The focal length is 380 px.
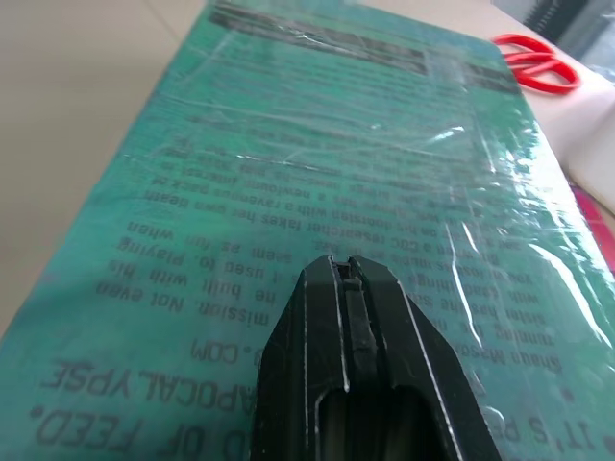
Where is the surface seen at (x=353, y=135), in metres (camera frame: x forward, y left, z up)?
(0.144, -0.019, 0.036)

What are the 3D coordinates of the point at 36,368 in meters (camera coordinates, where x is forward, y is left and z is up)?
(0.080, 0.056, -0.029)

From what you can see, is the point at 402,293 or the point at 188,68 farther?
the point at 188,68

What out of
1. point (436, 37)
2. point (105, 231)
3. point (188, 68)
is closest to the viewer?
point (105, 231)

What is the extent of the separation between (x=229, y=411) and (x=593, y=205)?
0.837 feet

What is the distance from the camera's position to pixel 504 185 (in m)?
0.144

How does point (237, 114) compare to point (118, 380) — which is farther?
point (237, 114)

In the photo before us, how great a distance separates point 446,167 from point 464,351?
7.4cm

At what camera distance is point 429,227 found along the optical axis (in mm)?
123

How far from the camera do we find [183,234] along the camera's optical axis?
10.6 centimetres

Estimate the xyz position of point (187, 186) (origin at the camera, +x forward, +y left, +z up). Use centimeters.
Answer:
(11.6, 3.5, 1.4)

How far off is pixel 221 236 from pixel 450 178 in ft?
0.286

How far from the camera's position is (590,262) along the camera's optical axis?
126 mm

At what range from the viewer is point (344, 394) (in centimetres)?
5.7

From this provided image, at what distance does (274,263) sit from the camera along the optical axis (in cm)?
10.6

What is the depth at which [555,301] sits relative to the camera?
0.113 meters

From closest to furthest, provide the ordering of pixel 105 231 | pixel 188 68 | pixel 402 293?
pixel 402 293 → pixel 105 231 → pixel 188 68

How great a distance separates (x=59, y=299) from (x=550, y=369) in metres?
0.125

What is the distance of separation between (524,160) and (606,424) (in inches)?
4.03

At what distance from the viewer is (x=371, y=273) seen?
8.1cm

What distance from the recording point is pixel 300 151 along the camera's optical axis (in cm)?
13.4

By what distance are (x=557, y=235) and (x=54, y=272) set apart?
15.7 centimetres

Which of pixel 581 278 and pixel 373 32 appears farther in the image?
pixel 373 32
